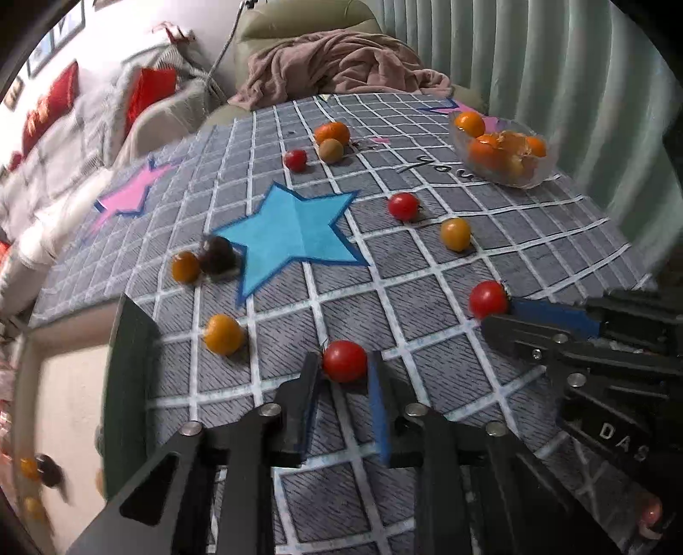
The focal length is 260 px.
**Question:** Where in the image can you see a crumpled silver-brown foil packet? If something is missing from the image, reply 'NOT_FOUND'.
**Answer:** NOT_FOUND

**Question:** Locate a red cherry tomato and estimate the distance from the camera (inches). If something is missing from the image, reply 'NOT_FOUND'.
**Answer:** column 345, row 361, 4.5 in

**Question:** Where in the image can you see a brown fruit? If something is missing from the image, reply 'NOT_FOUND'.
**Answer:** column 331, row 151

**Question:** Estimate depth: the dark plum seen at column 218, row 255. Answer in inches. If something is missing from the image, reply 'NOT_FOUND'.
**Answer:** 6.4 in

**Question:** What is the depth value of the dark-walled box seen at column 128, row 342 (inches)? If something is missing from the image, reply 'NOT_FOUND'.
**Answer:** 4.7 in

